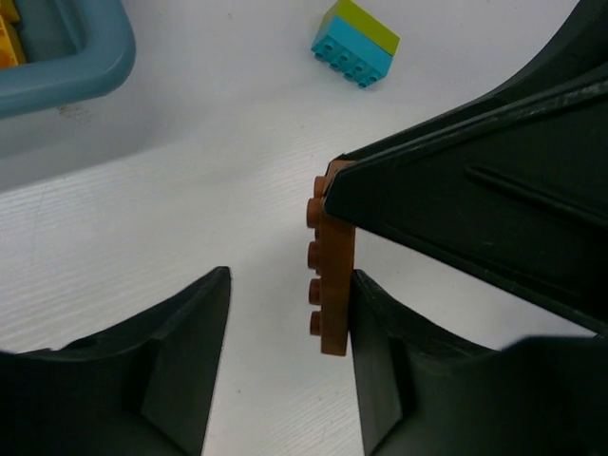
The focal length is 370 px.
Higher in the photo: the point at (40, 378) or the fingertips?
The fingertips
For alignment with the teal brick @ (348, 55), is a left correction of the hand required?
No
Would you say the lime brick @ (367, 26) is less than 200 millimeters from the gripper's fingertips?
No
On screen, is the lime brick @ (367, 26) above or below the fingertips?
Above
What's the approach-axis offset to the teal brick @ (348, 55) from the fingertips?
226 millimeters
